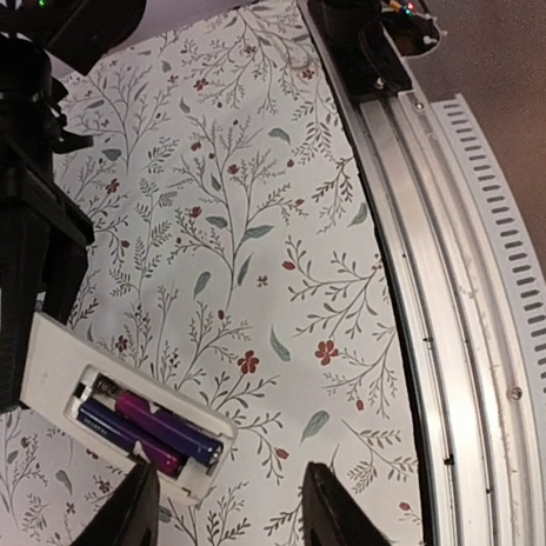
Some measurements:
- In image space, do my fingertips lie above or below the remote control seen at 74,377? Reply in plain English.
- In the photo, the fingertips are below the remote control seen at 74,377.
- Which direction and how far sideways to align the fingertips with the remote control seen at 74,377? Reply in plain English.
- For the fingers to line up with the remote control seen at 74,377, the hand should shift 2.4 in left.
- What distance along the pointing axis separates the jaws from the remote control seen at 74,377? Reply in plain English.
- The approach depth from the fingertips to the remote control seen at 74,377 is about 2.0 in.
